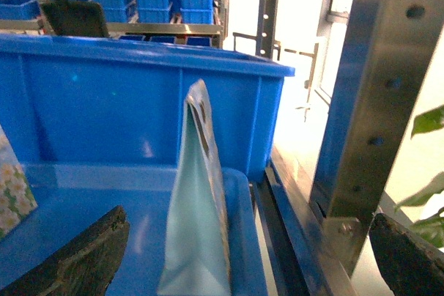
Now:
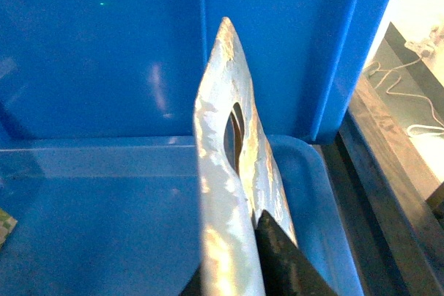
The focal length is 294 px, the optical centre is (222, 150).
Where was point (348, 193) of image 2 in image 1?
[268, 209]
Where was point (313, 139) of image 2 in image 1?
[246, 175]
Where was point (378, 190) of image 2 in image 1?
[283, 202]
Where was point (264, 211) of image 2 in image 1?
moved
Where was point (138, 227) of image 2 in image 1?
hidden
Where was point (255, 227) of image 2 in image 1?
on the gripper
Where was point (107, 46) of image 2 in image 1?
[122, 102]
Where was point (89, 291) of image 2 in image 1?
hidden
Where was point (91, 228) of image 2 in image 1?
[88, 214]
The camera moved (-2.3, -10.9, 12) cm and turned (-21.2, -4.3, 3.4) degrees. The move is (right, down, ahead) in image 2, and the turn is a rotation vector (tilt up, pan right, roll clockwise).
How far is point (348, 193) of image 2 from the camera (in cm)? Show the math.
Match in image 1: (268, 209)
Lens distortion: small
Without the rotation = (268, 209) rotated by (21.2, 4.3, -3.4) degrees = (291, 95)
Disparity in y = 95 − 193 = -98 px
Pixels from centre = 95 − 150 = -55 px
Depth = (focal length × move down − pixels from centre × move ahead) / disparity = (294 × (-10.9) − (-55) × 12) / (-98) = (-3204.6 − (-660)) / (-98) = -2544.6 / (-98) = 26.0 cm
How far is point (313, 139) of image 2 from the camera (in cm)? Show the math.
Match in image 1: (246, 175)
Lens distortion: small
Without the rotation = (246, 175) rotated by (21.2, 4.3, -3.4) degrees = (268, 61)
Disparity in y = 61 − 139 = -78 px
Pixels from centre = 61 − 150 = -89 px
Depth = (focal length × move down − pixels from centre × move ahead) / disparity = (294 × (-10.9) − (-89) × 12) / (-78) = (-3204.6 − (-1068)) / (-78) = -2136.6 / (-78) = 27.4 cm
